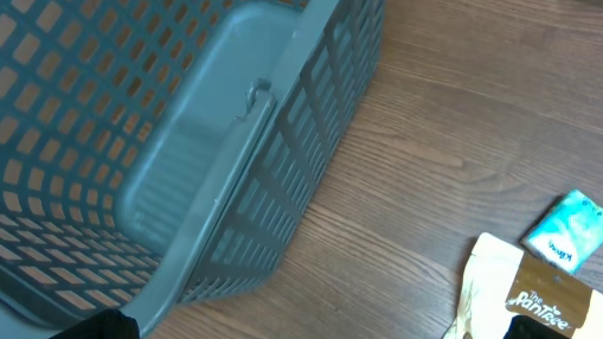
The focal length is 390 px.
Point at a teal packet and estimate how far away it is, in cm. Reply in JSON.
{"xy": [577, 225], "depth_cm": 37.7}
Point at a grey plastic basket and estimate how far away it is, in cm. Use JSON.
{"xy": [132, 166], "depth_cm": 48.5}
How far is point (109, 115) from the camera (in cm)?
43.3
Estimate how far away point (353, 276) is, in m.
0.434
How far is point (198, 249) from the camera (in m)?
0.184
